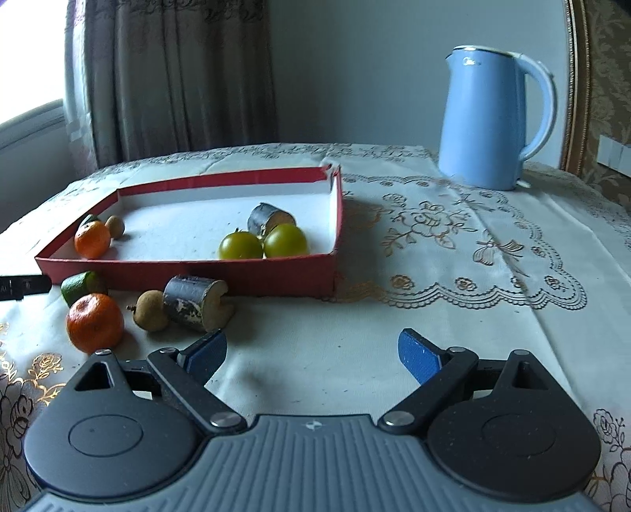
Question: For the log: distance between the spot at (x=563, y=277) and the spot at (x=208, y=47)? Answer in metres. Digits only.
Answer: 1.236

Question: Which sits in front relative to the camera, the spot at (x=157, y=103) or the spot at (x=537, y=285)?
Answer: spot at (x=537, y=285)

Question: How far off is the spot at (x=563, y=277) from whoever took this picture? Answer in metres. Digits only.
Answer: 0.203

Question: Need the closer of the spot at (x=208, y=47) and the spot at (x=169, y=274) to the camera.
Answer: spot at (x=169, y=274)

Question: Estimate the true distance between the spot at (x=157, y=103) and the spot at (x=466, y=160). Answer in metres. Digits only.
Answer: 0.929

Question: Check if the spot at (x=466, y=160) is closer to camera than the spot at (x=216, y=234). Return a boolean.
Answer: false

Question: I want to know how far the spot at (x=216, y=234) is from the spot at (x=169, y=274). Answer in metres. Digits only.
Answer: 0.097

